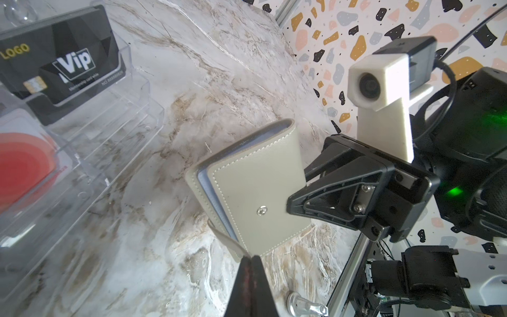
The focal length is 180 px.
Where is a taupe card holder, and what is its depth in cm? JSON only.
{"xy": [243, 182], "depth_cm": 11.9}
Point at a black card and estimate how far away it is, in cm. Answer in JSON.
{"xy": [59, 54], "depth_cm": 13.1}
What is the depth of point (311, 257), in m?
0.325
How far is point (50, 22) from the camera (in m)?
0.123
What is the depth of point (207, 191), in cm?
11.7
